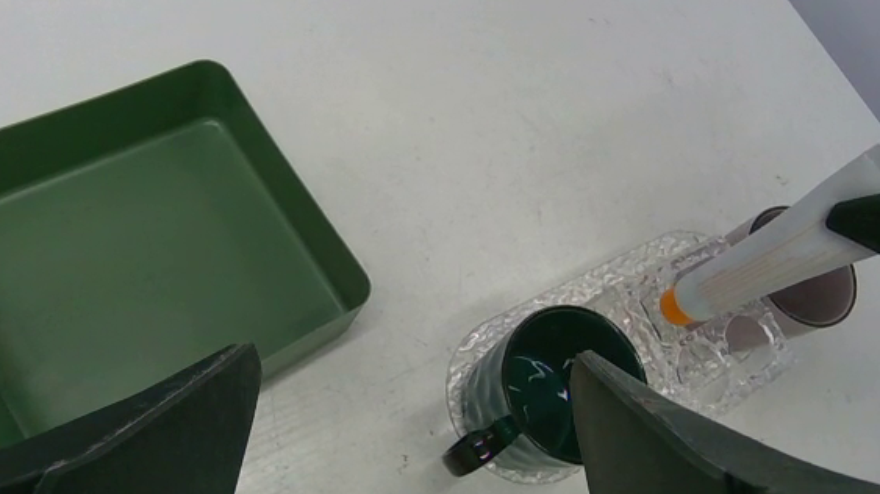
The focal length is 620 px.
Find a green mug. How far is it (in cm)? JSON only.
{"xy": [504, 435], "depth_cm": 32.6}
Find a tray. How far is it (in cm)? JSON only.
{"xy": [128, 232], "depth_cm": 38.0}
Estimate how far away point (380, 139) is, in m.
0.458
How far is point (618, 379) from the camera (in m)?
0.120
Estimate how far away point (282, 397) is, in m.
0.374
